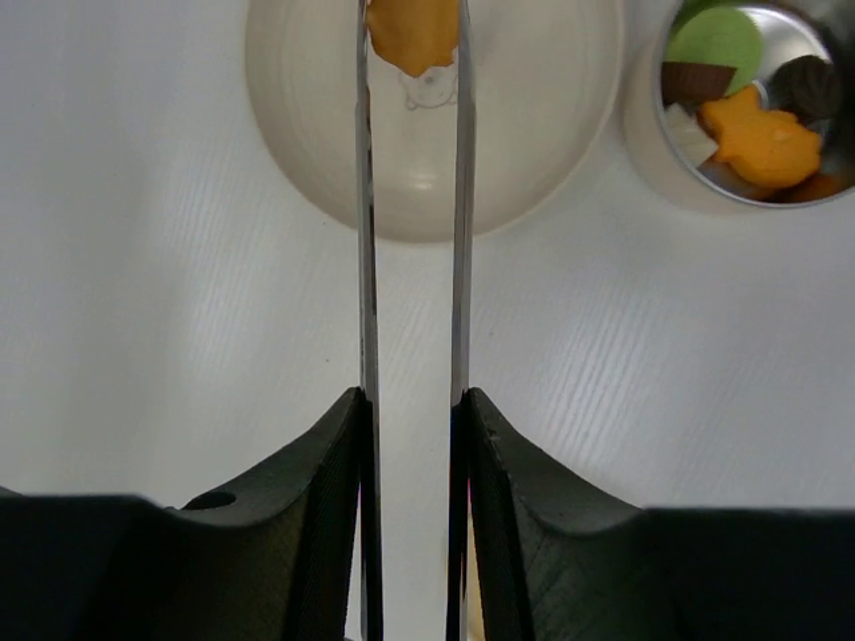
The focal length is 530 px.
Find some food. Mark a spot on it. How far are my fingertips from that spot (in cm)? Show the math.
Where the fingertips would meet: pixel (414, 396), depth ≈ 14.9 cm
Food: pixel (414, 32), depth ≈ 17.7 cm
Forward = object depth - fingertip depth = 17.7 - 14.9 = 2.8 cm
Right of the fingertips ≈ -0.1 cm
Down from the fingertips ≈ -12.0 cm
Distance = sqrt(forward^2 + right^2 + down^2) = sqrt(2.8^2 + (-0.1)^2 + (-12.0)^2) = 12.3 cm
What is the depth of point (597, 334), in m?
0.30
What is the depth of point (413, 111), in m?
0.29
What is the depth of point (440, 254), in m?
0.31
